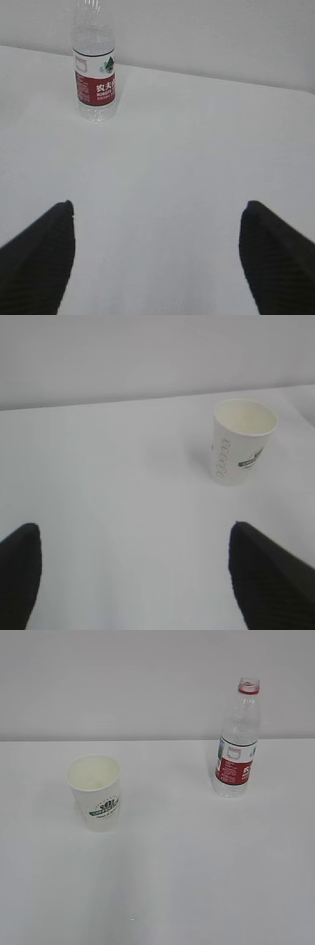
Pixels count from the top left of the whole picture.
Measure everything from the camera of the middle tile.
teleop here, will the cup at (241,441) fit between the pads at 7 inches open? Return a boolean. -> true
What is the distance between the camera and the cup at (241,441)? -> 17.3 inches
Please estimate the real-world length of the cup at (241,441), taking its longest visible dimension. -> 4.8 inches
